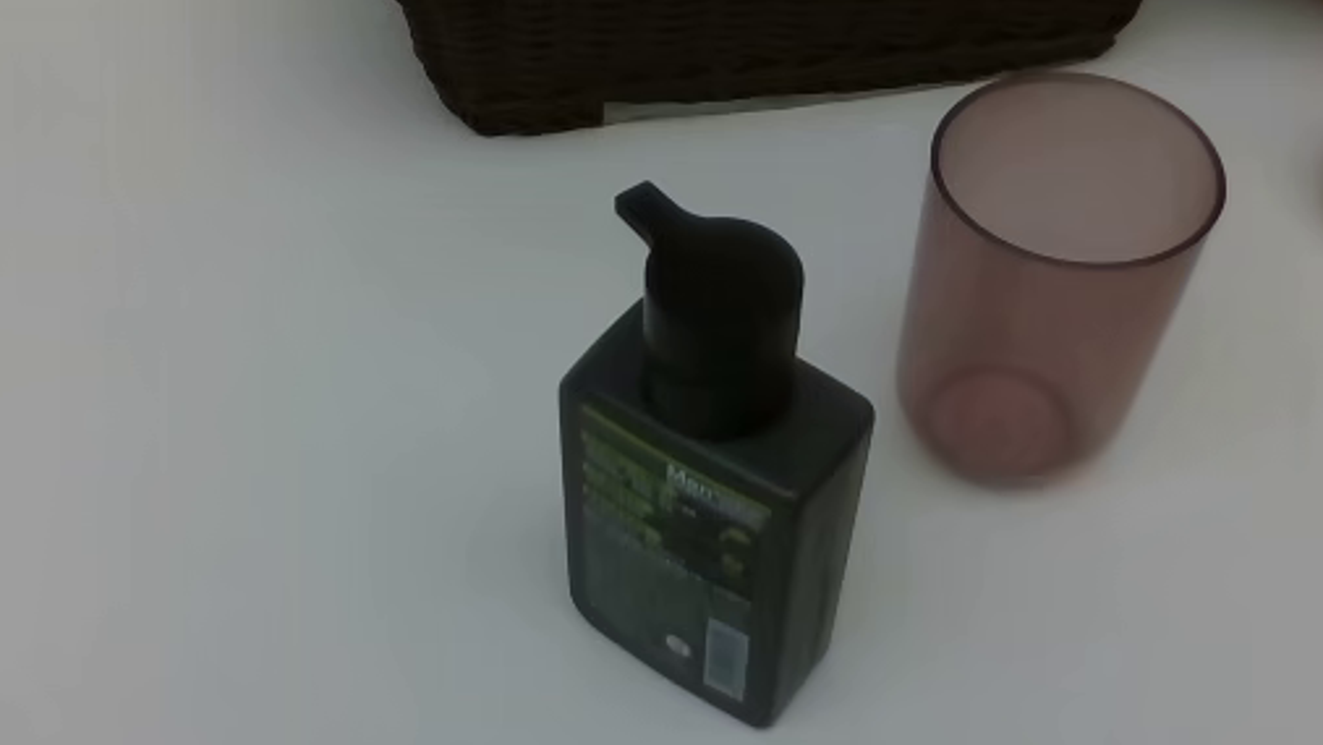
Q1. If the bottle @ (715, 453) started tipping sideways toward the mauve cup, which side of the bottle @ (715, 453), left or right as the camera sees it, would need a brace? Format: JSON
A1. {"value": "right"}

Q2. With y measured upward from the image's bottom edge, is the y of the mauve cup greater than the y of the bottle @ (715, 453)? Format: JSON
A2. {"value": "yes"}

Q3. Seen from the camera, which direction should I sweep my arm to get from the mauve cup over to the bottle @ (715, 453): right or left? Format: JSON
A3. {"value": "left"}

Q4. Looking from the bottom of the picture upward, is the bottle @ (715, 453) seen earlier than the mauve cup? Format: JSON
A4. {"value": "yes"}

